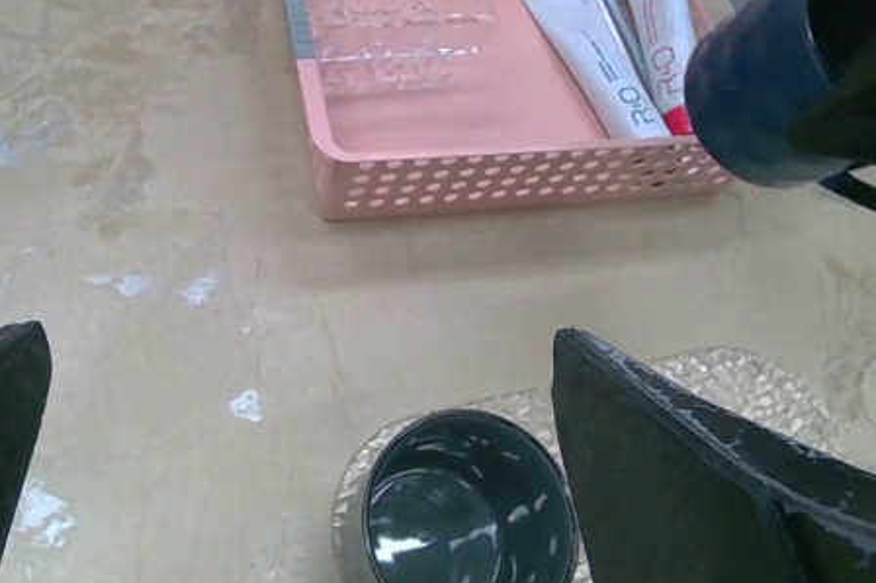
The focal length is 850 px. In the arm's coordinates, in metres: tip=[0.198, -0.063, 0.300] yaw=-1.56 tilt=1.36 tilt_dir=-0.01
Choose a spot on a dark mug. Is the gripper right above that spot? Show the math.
Dark mug: pixel (458, 550)
Where the gripper would land: (239, 560)
Offset right in the image ≈ 0.103 m
Offset up in the image ≈ 0.005 m
Image right, in the arm's axes = (cos(yaw), sin(yaw)) = (cos(-1.56), sin(-1.56)) = (0.011, -1.000)
Image up, in the arm's axes = (-sin(yaw), cos(yaw)) = (1.000, 0.011)
Move = offset right × image right + offset up × image up = 0.103 × (0.011, -1.000) + 0.005 × (1.000, 0.011) = (0.006, -0.103) m
New position = tip + move = (0.198, -0.063) + (0.006, -0.103) = (0.204, -0.166) m
Distance to move = √(0.006² + (-0.103)²) = 0.103 m
Lined up (within 0.02 m)? 0.103 ≥ 0.02, so no
